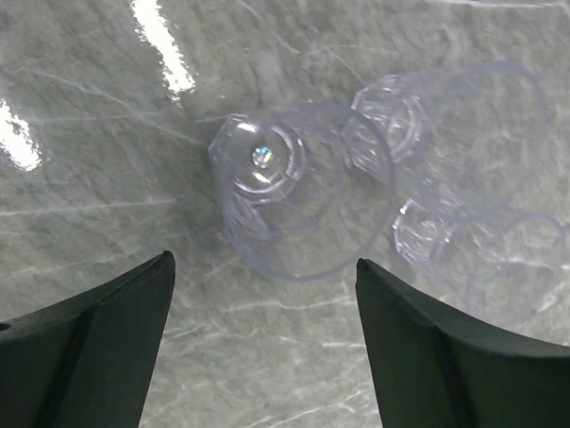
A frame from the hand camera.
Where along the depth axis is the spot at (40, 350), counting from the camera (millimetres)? 66
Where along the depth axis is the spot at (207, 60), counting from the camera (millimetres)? 213
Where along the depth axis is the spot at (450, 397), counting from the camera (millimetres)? 68
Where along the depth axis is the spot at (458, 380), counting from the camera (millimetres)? 65
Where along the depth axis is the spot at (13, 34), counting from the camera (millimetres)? 178
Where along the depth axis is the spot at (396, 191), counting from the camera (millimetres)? 295
